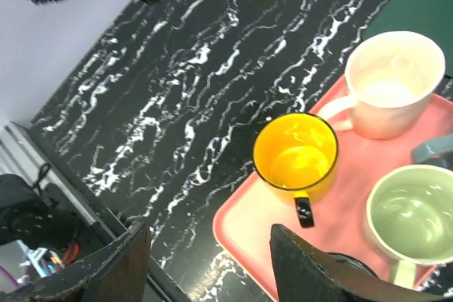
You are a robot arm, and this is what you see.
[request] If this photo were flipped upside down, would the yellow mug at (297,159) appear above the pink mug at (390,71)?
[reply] yes
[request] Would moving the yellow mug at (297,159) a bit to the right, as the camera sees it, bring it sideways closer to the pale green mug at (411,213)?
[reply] yes
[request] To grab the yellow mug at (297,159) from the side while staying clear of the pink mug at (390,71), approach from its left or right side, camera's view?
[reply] left
